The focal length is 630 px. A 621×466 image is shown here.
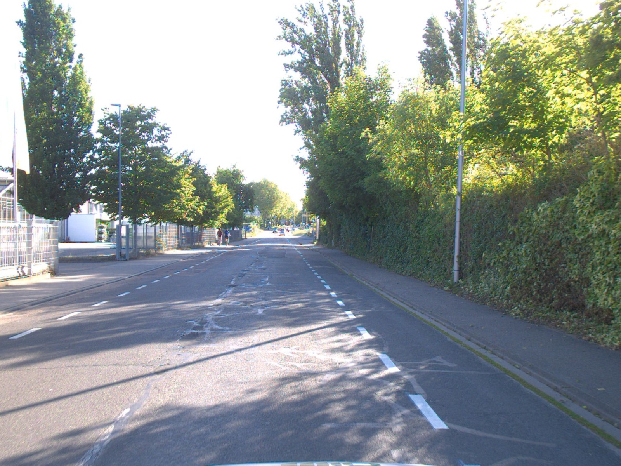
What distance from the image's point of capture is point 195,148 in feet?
168

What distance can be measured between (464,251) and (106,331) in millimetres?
9561

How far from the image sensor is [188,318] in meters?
10.7

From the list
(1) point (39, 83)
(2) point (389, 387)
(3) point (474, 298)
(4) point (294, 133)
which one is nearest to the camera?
(2) point (389, 387)

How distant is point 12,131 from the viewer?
18.4 m

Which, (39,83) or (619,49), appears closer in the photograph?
(619,49)

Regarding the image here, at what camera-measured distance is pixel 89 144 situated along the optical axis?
31.1 m

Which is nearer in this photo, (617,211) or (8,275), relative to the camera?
(617,211)

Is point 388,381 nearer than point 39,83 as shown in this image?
Yes

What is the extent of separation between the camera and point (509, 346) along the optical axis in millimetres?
8338

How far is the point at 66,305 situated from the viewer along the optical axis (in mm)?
13067

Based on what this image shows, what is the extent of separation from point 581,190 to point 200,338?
606cm

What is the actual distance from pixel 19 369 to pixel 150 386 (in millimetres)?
1778

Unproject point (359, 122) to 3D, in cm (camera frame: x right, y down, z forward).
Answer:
(230, -497, 2968)

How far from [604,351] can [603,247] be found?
167 cm

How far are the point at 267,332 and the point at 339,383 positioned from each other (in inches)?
129

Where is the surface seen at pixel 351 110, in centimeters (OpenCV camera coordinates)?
(188, -538, 2880)

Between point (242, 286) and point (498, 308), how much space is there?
7.32m

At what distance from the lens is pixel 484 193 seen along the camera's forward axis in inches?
585

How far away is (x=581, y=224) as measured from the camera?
9443 millimetres

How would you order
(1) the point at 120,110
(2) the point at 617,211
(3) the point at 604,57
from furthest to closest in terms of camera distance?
(1) the point at 120,110, (2) the point at 617,211, (3) the point at 604,57

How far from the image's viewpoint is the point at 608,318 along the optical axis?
881 cm

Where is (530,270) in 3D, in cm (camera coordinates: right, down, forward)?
(397, 65, 1141)
